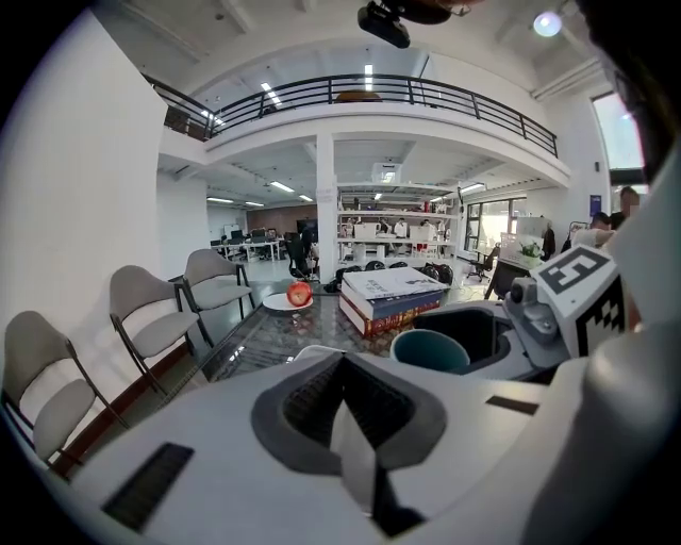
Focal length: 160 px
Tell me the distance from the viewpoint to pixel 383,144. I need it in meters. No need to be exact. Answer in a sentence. By my estimate, pixel 383,144 is 2.6 m from the camera.
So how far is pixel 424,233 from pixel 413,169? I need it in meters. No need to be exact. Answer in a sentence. The vector from pixel 424,233 to pixel 413,169 has a length of 2.6 m.
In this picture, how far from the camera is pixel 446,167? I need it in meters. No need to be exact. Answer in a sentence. Relative to the camera, pixel 446,167 sits at a depth of 3.2 m.
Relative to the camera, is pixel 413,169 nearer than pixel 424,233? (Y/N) N
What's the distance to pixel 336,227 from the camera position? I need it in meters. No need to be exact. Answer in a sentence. Pixel 336,227 is at a depth of 2.4 m.
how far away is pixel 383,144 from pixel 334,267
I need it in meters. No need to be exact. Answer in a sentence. Between pixel 334,267 and pixel 383,144, the distance is 2.6 m.
